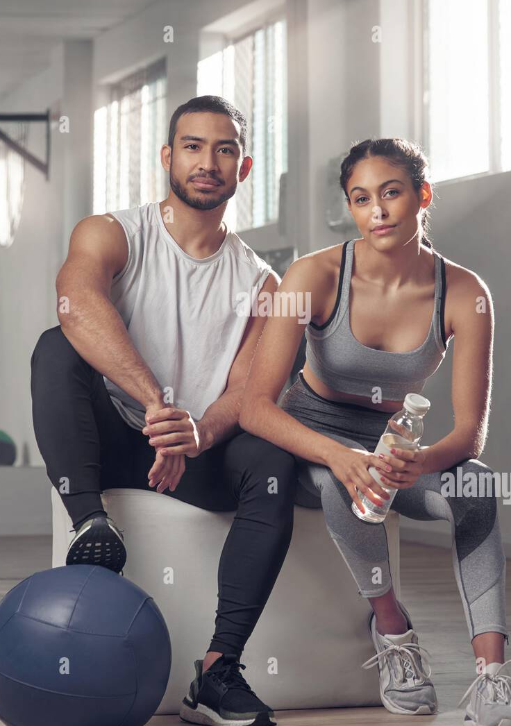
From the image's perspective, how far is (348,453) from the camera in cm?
218

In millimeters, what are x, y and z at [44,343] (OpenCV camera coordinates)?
(-366, -34, 2331)

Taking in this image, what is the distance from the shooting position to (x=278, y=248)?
6.05 metres

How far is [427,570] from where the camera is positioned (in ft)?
14.9

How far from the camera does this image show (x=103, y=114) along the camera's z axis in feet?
19.7

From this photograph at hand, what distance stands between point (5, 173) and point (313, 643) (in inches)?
157

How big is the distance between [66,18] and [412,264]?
4.04m

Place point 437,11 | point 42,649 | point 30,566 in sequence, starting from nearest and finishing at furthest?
point 42,649, point 30,566, point 437,11

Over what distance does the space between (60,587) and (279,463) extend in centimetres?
43

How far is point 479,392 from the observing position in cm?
230

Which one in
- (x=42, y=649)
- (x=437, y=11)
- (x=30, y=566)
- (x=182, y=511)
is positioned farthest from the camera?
(x=437, y=11)

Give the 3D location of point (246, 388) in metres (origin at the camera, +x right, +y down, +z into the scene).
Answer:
(-0.02, 0.04, 2.33)

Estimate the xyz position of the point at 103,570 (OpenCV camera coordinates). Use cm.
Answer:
(-24, 32, 210)

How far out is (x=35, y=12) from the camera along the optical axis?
19.6ft

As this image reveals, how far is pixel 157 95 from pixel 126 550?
3.95 meters

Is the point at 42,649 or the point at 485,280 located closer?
the point at 42,649

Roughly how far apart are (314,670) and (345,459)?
0.43m

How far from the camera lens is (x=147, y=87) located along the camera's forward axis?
597cm

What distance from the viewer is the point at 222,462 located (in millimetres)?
2333

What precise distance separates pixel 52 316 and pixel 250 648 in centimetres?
382

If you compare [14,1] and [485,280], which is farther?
[14,1]

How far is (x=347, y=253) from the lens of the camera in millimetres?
2407

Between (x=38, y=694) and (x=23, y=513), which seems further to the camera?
(x=23, y=513)
